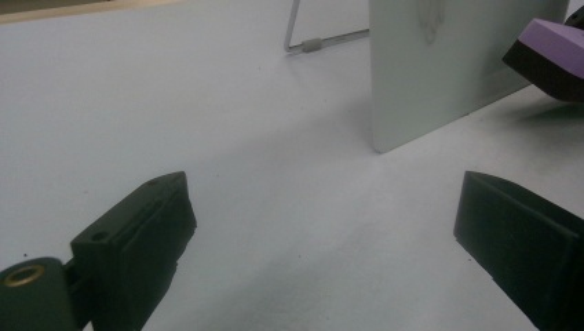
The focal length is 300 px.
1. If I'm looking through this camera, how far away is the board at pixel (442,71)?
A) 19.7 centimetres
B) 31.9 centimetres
A) 19.7 centimetres
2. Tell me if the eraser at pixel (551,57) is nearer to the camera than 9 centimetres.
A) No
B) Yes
A) No
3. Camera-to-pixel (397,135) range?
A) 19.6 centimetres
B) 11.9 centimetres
A) 19.6 centimetres
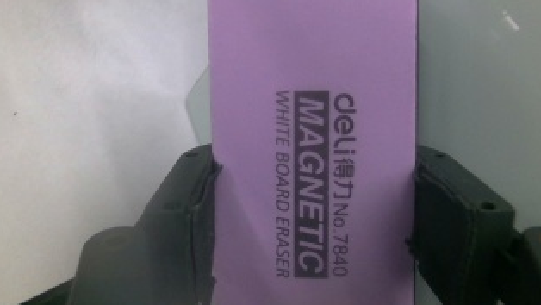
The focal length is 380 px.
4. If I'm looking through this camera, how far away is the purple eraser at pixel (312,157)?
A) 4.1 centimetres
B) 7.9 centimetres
B) 7.9 centimetres
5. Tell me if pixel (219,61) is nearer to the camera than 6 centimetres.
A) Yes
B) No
B) No
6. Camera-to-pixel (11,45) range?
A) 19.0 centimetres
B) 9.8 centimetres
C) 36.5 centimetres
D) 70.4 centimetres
A) 19.0 centimetres
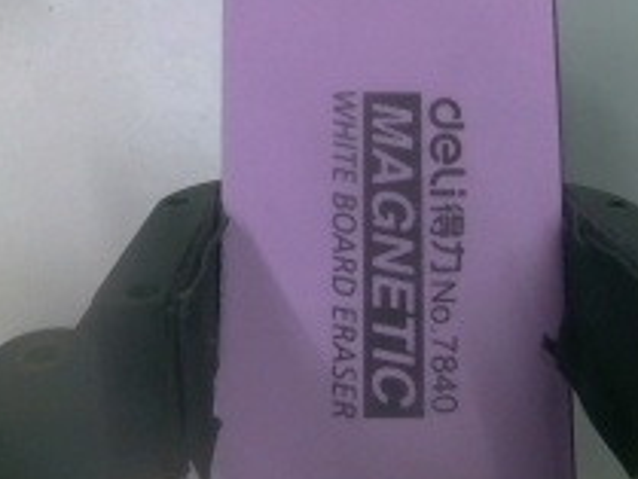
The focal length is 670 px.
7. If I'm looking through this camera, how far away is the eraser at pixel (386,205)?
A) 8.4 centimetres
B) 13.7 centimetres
A) 8.4 centimetres
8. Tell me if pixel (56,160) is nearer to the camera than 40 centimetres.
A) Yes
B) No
A) Yes
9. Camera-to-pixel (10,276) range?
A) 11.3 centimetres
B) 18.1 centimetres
B) 18.1 centimetres
